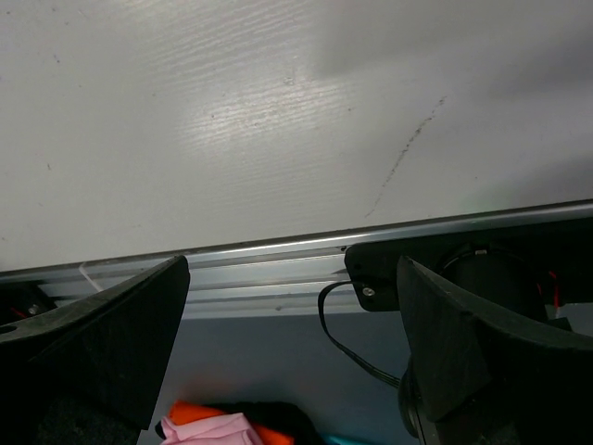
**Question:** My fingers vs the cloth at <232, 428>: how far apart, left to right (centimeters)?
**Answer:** left by 9.1

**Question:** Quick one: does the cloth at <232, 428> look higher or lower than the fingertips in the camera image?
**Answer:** lower

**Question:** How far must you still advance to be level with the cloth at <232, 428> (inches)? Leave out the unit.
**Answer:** 0.5

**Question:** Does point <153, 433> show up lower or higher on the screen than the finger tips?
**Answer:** lower

